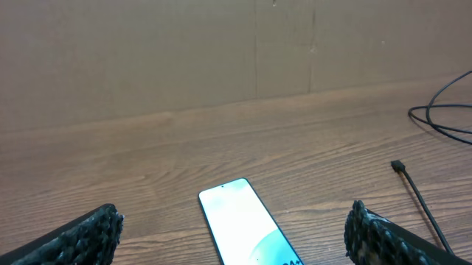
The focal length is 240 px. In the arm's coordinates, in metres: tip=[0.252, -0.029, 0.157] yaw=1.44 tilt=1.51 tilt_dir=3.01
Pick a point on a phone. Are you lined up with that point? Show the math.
Phone: at (243, 224)
Where the gripper would land, going straight down: below the image
Offset right in the image ≈ 0.000 m
Offset up in the image ≈ 0.128 m
Image right, in the arm's axes = (cos(yaw), sin(yaw)) = (cos(1.44), sin(1.44)) = (0.130, 0.991)
Image up, in the arm's axes = (-sin(yaw), cos(yaw)) = (-0.991, 0.130)
Move = offset right · image right + offset up · image up = 0.000 · (0.130, 0.991) + 0.128 · (-0.991, 0.130) = (-0.127, 0.017) m
New position = tip + move = (0.252, -0.029) + (-0.127, 0.017) = (0.125, -0.012) m
Distance to move = √((-0.127)² + 0.017²) = 0.128 m
Lined up (within 0.02 m)? 0.128 ≥ 0.02, so no
